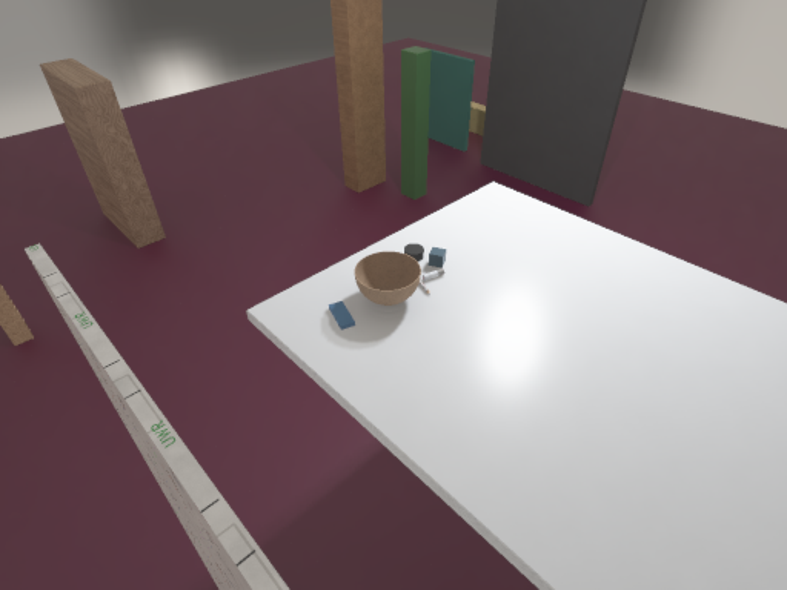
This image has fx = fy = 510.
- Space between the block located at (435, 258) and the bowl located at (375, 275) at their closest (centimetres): 7.9 centimeters
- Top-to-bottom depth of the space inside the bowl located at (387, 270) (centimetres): 6.4 centimeters
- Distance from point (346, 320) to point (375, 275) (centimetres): 13.9 centimeters
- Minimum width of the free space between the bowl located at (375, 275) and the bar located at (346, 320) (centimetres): 4.3 centimeters
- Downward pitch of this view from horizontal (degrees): 39°
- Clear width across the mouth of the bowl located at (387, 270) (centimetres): 13.2 centimeters
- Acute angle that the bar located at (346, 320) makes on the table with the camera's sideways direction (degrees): 65°
